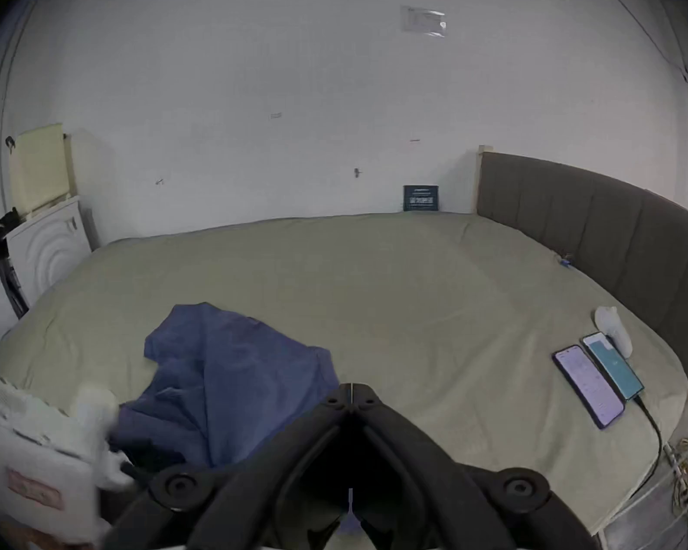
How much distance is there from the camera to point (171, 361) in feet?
1.00

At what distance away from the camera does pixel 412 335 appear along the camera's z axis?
1.256ft

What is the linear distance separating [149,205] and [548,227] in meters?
1.72

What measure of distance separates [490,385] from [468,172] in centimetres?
110.3

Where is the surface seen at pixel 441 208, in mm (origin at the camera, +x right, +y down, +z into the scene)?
(482, -335, 1133)

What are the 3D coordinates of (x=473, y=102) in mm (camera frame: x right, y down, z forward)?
(613, -836, 888)

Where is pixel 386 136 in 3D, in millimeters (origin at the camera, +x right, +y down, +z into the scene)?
(184, -614, 971)

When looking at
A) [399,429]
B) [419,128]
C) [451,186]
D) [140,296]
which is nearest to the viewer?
[399,429]

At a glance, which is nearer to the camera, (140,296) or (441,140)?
(140,296)

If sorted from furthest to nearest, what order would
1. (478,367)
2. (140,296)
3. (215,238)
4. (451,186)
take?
1. (451,186)
2. (215,238)
3. (140,296)
4. (478,367)

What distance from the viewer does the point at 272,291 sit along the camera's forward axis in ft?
1.68

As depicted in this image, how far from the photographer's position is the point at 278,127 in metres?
0.92

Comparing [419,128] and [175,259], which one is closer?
[175,259]

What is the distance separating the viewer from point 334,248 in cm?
70.8

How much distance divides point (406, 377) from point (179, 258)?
0.78 meters

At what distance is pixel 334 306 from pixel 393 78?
1024 millimetres

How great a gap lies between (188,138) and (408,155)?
3.365 ft

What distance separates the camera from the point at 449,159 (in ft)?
3.36

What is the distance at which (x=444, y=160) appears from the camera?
102.7cm

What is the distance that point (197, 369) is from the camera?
0.30m

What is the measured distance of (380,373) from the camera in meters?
0.32

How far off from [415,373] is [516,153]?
1.34 metres

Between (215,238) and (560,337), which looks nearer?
(560,337)
